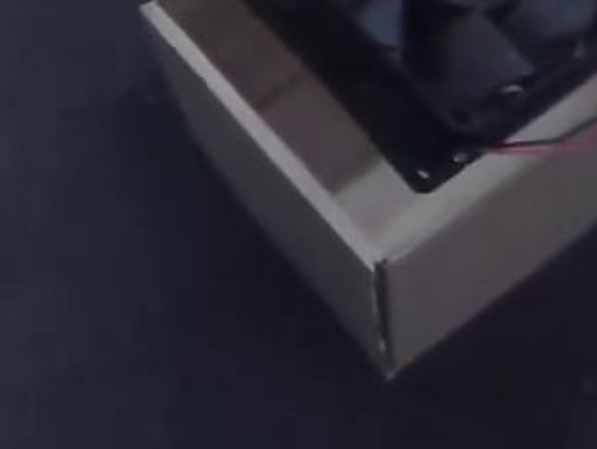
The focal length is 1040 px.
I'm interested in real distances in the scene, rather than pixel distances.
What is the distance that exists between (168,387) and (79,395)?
0.109ft

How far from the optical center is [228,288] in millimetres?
379

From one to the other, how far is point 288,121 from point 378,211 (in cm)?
5.5

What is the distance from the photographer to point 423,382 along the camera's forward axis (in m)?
0.353

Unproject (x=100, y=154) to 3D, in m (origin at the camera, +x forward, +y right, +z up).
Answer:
(0.413, -0.080, 0.029)

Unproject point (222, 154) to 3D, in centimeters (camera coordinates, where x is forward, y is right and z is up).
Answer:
(36.7, -2.7, 2.5)

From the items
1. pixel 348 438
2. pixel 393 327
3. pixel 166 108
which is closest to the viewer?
pixel 393 327

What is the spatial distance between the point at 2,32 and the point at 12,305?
0.457 ft

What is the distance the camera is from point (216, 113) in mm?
328

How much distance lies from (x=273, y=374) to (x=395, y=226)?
0.072 meters

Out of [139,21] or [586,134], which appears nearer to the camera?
[586,134]

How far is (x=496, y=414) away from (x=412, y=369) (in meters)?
0.034

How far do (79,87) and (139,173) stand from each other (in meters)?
0.055

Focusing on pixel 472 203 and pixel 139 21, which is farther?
pixel 139 21

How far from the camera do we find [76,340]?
37.6 centimetres

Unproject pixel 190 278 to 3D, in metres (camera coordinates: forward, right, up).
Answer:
(0.382, -0.040, -0.020)

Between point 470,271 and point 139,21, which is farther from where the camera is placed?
point 139,21

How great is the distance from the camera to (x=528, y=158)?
0.287 m

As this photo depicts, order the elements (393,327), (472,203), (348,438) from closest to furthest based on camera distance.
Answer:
(472,203), (393,327), (348,438)

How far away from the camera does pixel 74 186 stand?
40.7 cm

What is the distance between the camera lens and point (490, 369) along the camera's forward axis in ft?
1.156

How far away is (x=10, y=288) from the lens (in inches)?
15.34

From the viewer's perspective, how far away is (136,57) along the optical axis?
0.434 metres
